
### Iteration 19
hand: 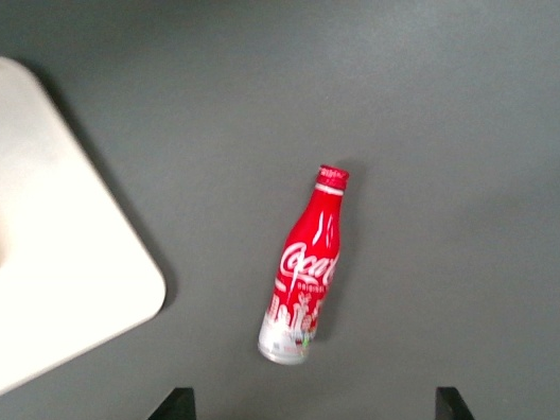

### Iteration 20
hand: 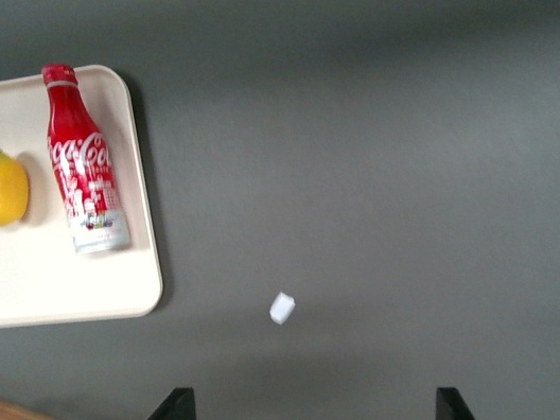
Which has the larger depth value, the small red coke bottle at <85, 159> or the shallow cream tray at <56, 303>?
shallow cream tray
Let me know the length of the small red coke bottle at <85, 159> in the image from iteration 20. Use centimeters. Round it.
19
